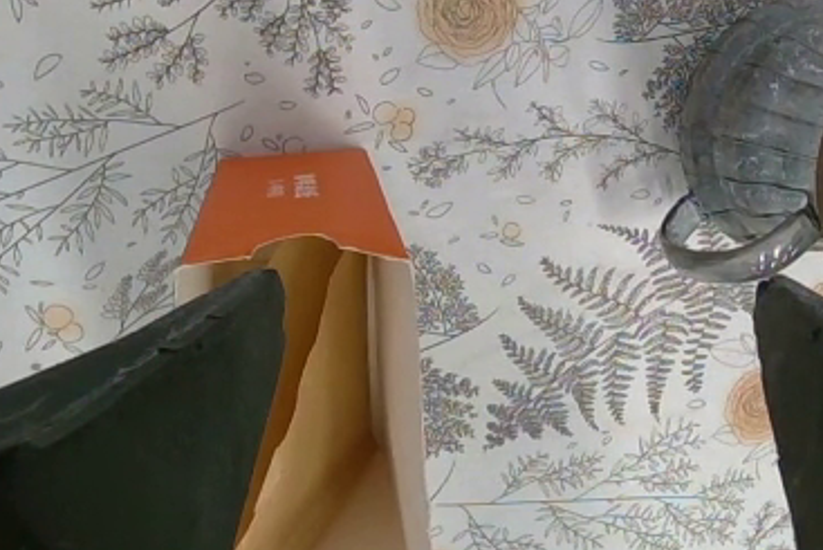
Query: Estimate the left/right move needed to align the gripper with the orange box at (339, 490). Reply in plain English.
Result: Looks like 64 mm to the left.
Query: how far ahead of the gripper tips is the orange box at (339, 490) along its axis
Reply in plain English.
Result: Close to 34 mm.
